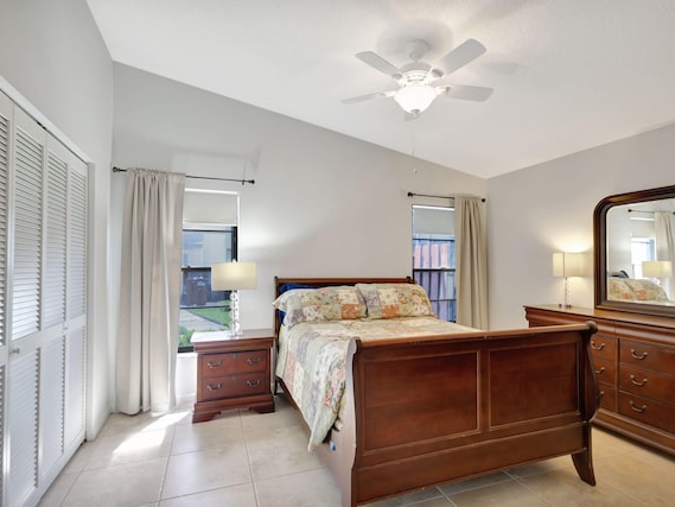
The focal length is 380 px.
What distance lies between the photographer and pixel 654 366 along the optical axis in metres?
2.55

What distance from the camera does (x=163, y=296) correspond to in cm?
344

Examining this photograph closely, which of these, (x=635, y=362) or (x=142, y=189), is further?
(x=142, y=189)

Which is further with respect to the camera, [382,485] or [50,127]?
[50,127]

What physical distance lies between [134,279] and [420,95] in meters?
2.81

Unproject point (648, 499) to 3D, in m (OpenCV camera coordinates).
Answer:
(1.75, 1.38, 2.06)

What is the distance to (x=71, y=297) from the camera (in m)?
2.55

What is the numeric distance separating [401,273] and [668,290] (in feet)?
7.86

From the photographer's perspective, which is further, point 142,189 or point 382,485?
point 142,189

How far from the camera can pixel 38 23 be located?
198 centimetres

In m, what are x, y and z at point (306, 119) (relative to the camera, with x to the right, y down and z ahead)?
(-0.32, -1.42, 3.99)

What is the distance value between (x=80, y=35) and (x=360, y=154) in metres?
2.64

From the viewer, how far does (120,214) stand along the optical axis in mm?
3467

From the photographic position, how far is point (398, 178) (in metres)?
4.42

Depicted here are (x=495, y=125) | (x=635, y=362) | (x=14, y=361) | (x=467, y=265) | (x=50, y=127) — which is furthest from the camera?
(x=467, y=265)

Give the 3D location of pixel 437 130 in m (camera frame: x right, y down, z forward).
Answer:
(0.98, -1.21, 3.64)

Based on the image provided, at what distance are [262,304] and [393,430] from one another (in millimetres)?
2238

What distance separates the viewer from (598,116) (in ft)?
9.60

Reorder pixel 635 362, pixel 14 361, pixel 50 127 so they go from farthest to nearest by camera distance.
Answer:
pixel 635 362, pixel 50 127, pixel 14 361

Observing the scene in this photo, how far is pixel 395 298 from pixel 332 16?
247cm

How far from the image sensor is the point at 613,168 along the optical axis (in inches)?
128

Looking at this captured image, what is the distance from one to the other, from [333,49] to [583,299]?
3.20 metres

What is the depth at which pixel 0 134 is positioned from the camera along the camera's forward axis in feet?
5.61
